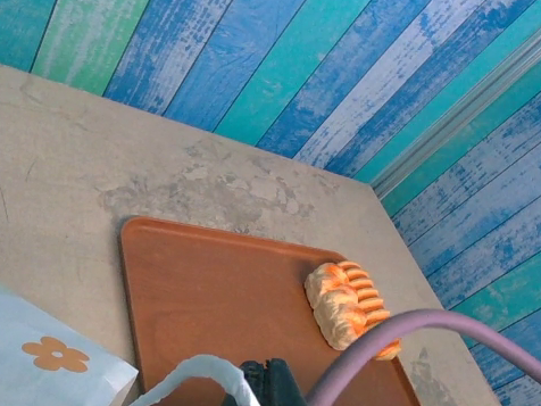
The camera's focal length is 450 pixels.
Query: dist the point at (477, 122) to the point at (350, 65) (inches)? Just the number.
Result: 13.1
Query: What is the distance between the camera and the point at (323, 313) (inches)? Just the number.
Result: 21.5
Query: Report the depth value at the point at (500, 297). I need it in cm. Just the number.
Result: 81.0
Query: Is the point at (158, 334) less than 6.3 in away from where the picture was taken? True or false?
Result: false
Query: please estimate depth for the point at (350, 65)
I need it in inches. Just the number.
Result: 29.4
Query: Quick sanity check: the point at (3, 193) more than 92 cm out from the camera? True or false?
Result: false
